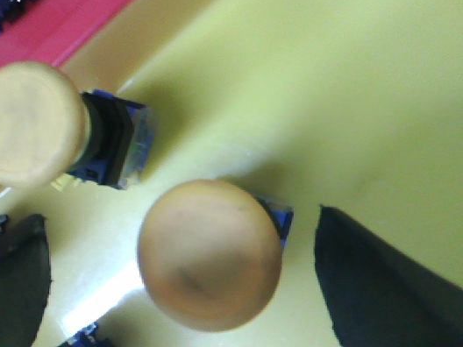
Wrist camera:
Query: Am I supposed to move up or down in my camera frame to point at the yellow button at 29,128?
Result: up
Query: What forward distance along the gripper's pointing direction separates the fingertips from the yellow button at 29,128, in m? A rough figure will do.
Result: 0.02 meters
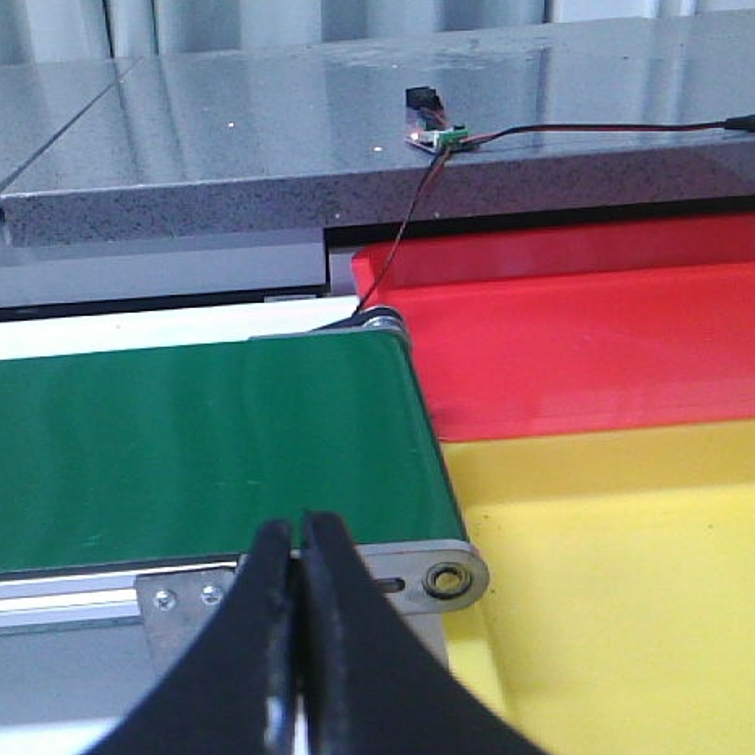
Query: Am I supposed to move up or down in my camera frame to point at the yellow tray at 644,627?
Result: down
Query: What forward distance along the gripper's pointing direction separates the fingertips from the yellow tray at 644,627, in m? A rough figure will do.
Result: 0.15 meters
